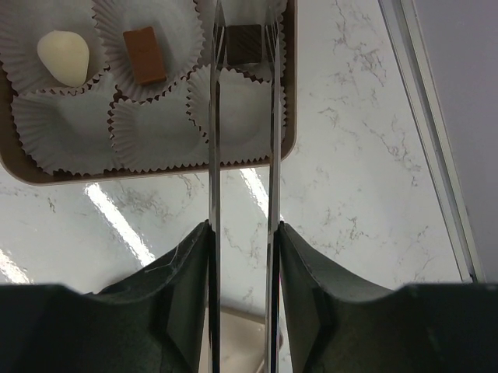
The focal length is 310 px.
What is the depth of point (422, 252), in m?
0.32
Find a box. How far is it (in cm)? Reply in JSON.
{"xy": [19, 165], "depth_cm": 18.9}
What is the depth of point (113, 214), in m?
0.26
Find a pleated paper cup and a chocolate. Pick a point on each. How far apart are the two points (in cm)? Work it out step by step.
Pleated paper cup: pixel (173, 19), depth ≈ 20.6 cm
Chocolate: pixel (144, 52), depth ≈ 20.5 cm
Offset across the image ≈ 3.1 cm
Depth offset = 20.6 − 20.5 = 0.1 cm
Straight-line distance = √(offset across the image² + depth offset²) = √(3.1² + 0.1²) = 3.1 cm
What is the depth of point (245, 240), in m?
0.28
